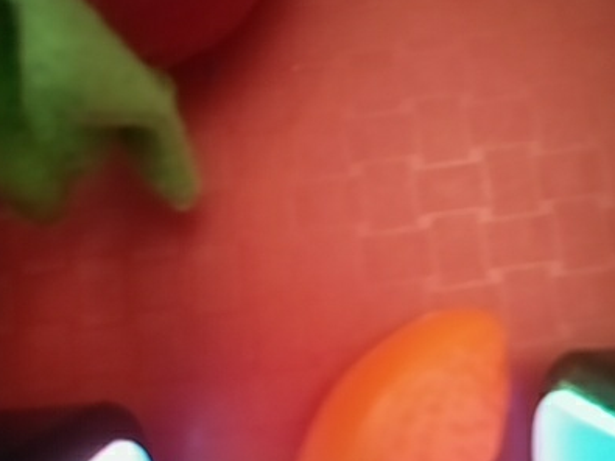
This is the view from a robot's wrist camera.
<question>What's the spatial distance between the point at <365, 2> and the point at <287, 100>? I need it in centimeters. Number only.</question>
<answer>1.9</answer>
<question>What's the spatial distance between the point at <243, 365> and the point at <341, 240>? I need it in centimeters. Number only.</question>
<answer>2.0</answer>
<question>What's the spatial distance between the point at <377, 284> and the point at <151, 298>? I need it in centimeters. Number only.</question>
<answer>3.0</answer>
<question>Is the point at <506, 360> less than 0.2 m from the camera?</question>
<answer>Yes.</answer>
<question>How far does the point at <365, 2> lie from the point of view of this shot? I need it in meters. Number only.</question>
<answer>0.074</answer>
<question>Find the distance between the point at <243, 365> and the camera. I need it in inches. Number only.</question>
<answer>2.6</answer>
